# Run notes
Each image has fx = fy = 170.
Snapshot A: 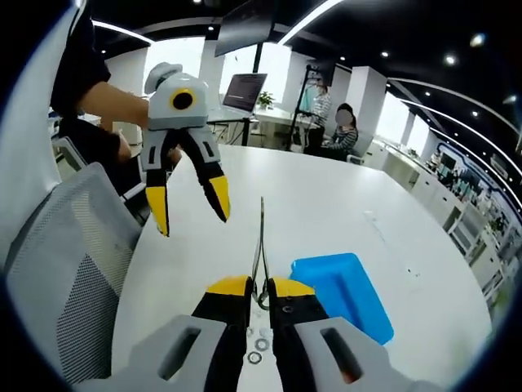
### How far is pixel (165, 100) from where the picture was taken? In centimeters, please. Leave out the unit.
14.3

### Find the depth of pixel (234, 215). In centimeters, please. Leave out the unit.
36.4

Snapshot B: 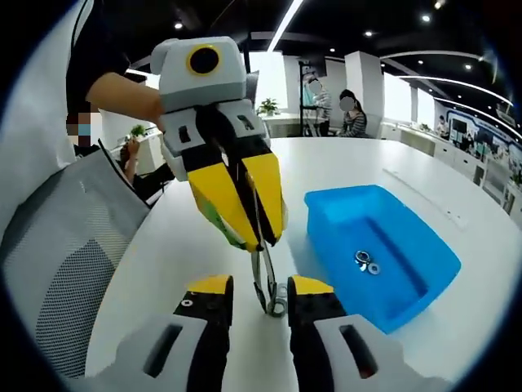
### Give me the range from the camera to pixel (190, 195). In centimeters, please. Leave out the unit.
32.3

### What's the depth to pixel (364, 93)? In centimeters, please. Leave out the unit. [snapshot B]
294.4

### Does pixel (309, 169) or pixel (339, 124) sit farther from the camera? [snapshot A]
pixel (339, 124)

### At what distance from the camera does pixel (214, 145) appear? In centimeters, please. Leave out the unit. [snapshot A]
20.1

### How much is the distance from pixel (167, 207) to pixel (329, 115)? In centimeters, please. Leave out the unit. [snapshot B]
241.0

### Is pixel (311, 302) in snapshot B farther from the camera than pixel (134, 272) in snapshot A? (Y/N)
N

